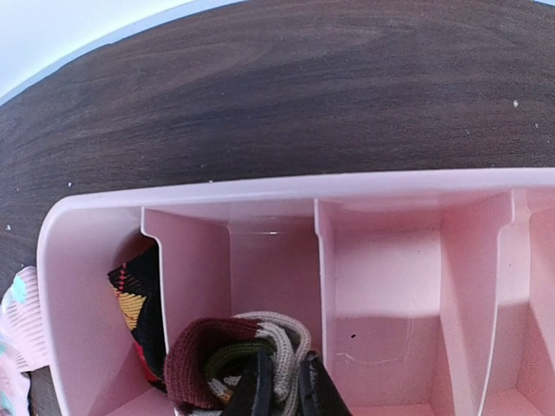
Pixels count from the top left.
the spot at pixel [428, 227] observed depth = 14.6 centimetres
direct distance the spot at pixel [428, 240]–the spot at pixel [324, 36] = 14.2 centimetres
lens-to-spot at pixel [264, 44] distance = 17.9 centimetres
